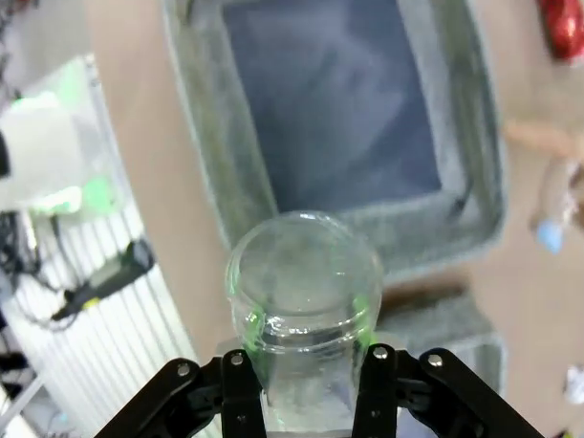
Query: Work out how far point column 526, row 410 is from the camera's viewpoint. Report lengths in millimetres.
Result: Roughly 389 millimetres.
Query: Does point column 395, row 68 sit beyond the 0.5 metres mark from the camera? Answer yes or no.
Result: No.
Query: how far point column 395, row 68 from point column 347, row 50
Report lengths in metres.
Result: Roughly 0.05 metres.
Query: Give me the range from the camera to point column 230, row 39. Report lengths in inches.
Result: Roughly 11 inches.
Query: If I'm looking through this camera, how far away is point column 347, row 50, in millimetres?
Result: Roughly 281 millimetres.
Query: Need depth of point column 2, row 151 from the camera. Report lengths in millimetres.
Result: Roughly 274 millimetres.
